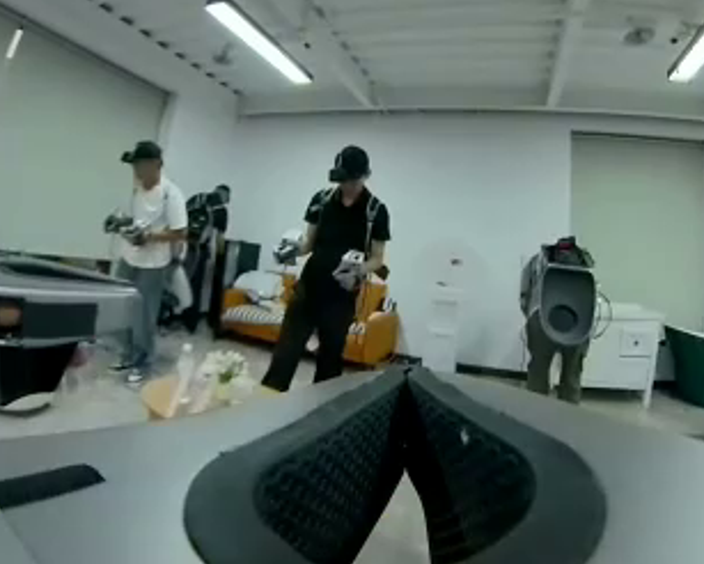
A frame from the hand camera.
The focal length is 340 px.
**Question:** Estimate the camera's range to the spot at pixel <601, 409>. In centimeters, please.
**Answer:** About 225.2 centimeters.

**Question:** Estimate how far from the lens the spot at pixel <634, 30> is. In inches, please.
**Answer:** About 47.6 inches.

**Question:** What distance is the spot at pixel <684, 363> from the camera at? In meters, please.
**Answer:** About 2.149 meters.

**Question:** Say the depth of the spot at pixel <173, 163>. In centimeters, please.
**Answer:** About 342.9 centimeters.

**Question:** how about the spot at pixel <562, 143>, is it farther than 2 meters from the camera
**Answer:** Yes.

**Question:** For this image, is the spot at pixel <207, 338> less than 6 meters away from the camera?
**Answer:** Yes.

